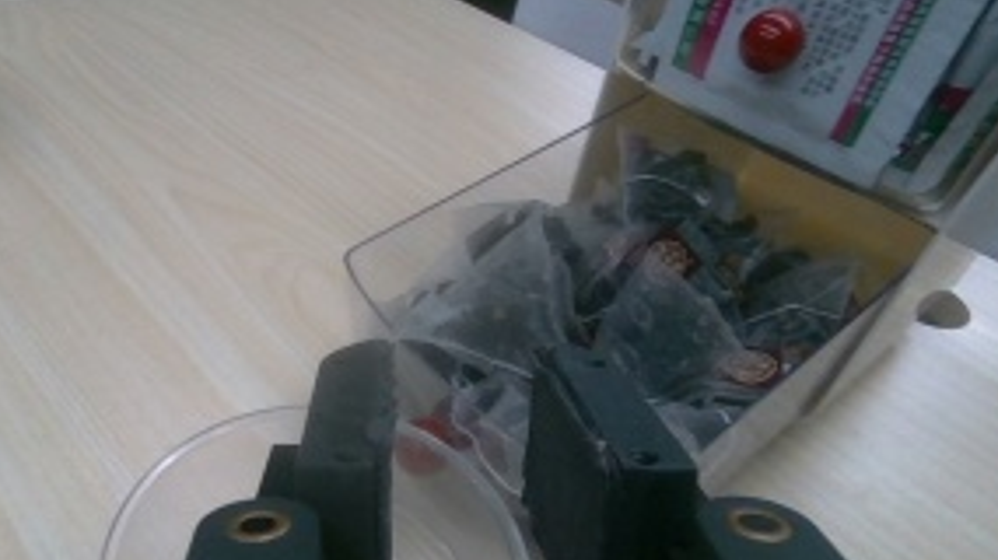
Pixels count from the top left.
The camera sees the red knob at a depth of twenty-one centimetres.
